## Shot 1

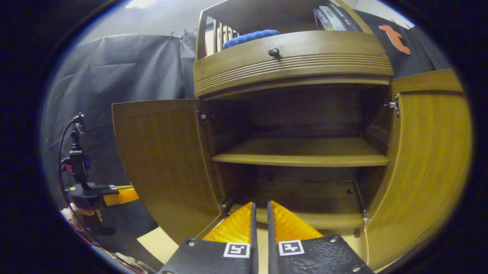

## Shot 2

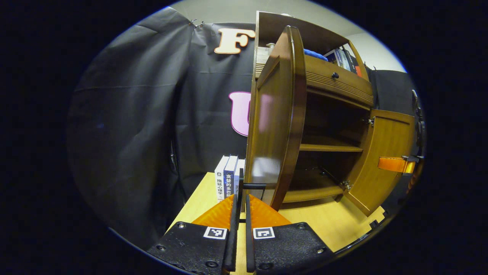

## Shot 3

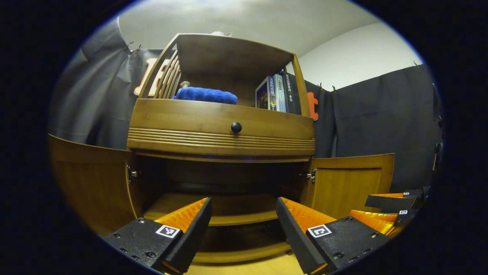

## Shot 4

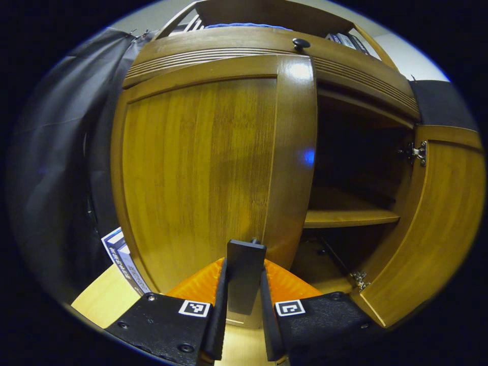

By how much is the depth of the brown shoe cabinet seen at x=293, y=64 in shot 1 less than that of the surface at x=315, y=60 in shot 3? 96.2 cm
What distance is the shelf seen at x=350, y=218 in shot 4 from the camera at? approximately 23.1 cm
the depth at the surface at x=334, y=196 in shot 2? approximately 48.1 cm
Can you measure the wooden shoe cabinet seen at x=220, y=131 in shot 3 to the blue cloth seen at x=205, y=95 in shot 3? approximately 12.9 cm
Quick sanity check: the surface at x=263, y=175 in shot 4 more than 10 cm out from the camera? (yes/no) yes
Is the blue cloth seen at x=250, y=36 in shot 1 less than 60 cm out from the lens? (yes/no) yes
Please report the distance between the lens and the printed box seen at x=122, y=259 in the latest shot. approximately 25.0 cm
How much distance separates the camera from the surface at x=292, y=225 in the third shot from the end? approximately 6.3 cm
